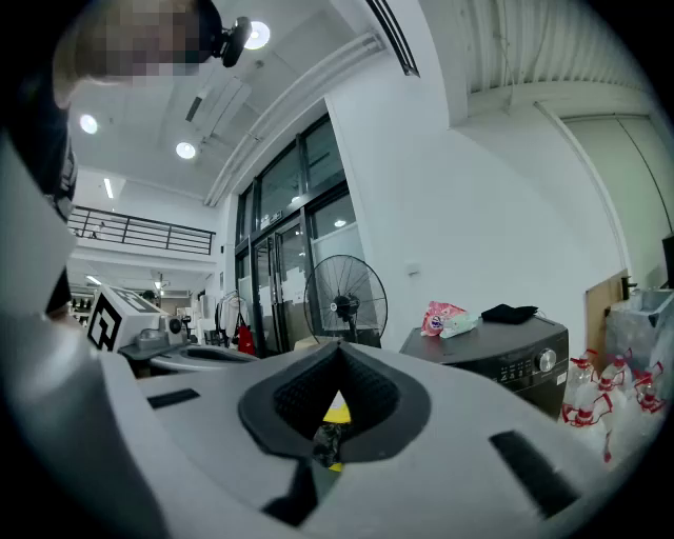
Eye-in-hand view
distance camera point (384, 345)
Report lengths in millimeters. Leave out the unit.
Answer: 1257
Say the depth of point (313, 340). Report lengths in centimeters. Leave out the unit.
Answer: 159.5
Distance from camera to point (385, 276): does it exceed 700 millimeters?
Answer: yes
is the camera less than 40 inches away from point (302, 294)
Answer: no
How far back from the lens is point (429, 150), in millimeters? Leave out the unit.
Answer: 1181
